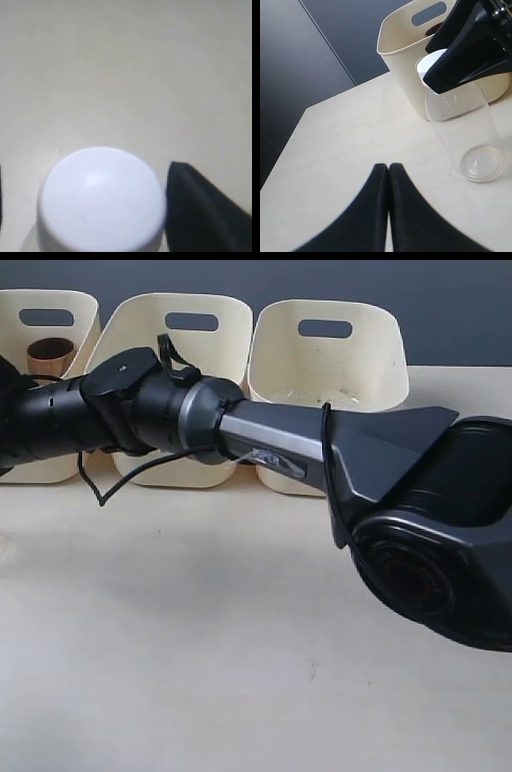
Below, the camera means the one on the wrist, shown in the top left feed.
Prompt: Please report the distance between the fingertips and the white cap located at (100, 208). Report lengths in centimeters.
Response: 0.9 centimeters

